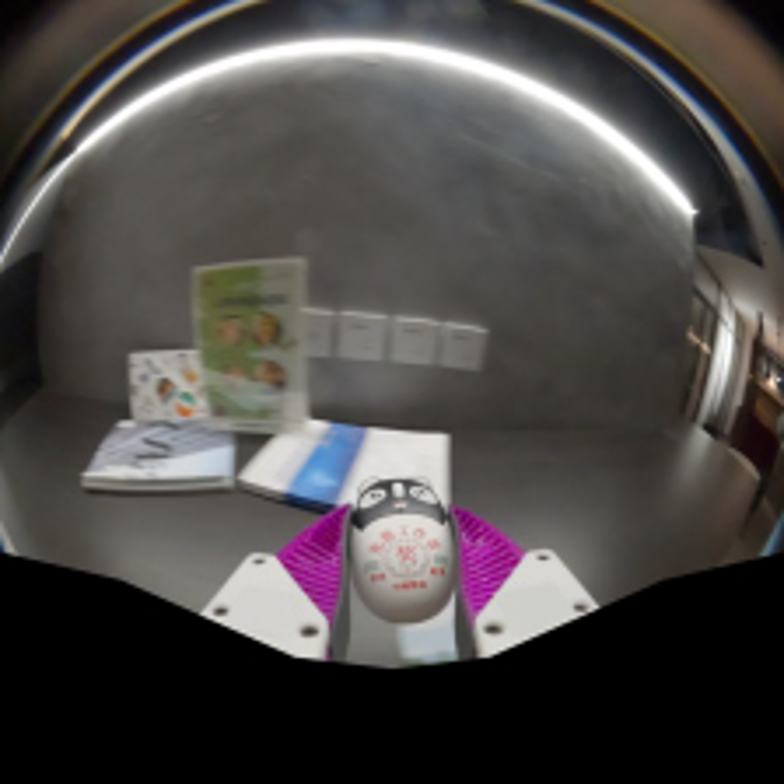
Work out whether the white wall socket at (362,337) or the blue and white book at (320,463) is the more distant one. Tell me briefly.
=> Probably the white wall socket.
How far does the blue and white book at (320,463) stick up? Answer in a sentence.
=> I'd say 3.5 centimetres.
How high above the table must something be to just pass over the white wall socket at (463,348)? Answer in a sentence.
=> It reaches 23.2 centimetres.
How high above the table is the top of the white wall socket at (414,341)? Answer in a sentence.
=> Its top is 23.1 centimetres up.
